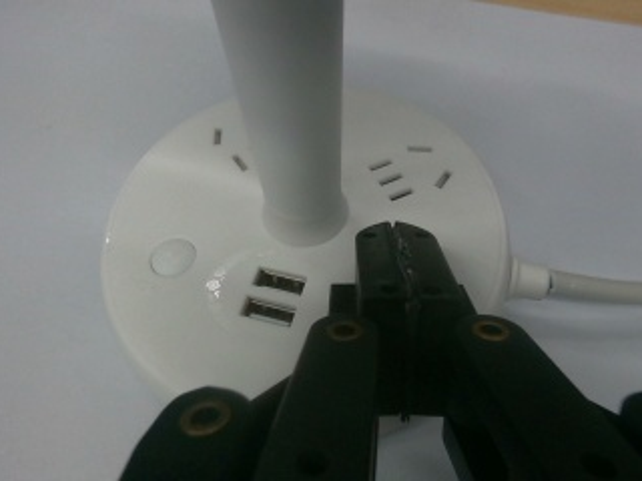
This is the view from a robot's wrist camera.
<question>Which is at less depth: the spot at pixel (x=269, y=183) or the stem seen at (x=289, y=111)? Use a full sentence.</question>
<answer>Of the spot at pixel (x=269, y=183) and the stem seen at (x=289, y=111), the camera is closer to the stem seen at (x=289, y=111).</answer>
<question>Which is at less depth: the spot at pixel (x=101, y=173) or the spot at pixel (x=227, y=349)? Use a full sentence.</question>
<answer>Of the spot at pixel (x=101, y=173) and the spot at pixel (x=227, y=349), the camera is closer to the spot at pixel (x=227, y=349).</answer>
<question>Which is at less depth: the spot at pixel (x=165, y=47) or the button seen at (x=171, y=259)? Use a full sentence.</question>
<answer>Of the spot at pixel (x=165, y=47) and the button seen at (x=171, y=259), the camera is closer to the button seen at (x=171, y=259).</answer>
<question>How much distance lies between the button seen at (x=171, y=259) and the stem seen at (x=289, y=111), point to point? (Unit: cm) Use a full sentence.</question>
<answer>Measured point to point, the button seen at (x=171, y=259) and the stem seen at (x=289, y=111) are 6.5 centimeters apart.</answer>
<question>what is distance of the spot at pixel (x=362, y=203) to the camera
(Unit: cm) Use a full sentence.</question>
<answer>The spot at pixel (x=362, y=203) lies at roughly 12.8 centimeters from the camera.</answer>
<question>What depth would a depth sensor at the camera report for the spot at pixel (x=330, y=189)? (Unit: cm) Use a full sentence.</question>
<answer>Along the camera's viewing axis, the spot at pixel (x=330, y=189) is 11.1 centimeters out.</answer>
